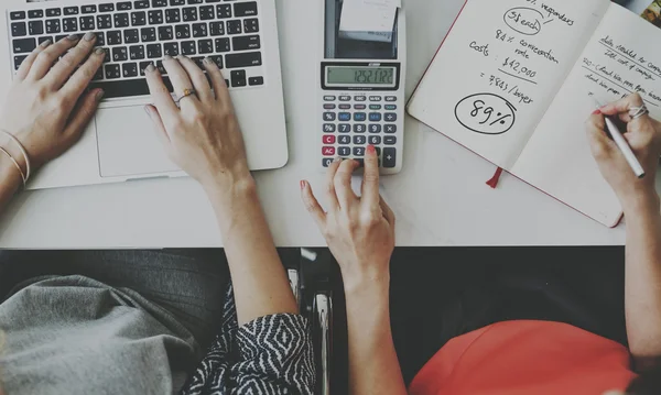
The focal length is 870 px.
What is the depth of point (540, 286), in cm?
106.2
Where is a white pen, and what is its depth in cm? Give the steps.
Position in the image: (622, 144)
Endpoints: (593, 98), (642, 177)
Size in the image = √((642 - 593)² + (177 - 98)²) = 93 px
Real size ≈ 9.8 cm
Depth = focal length · real size / size in the image = 870 · 9.8 / 93 = 91.7 cm
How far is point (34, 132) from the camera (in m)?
0.95
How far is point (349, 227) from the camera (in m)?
0.93
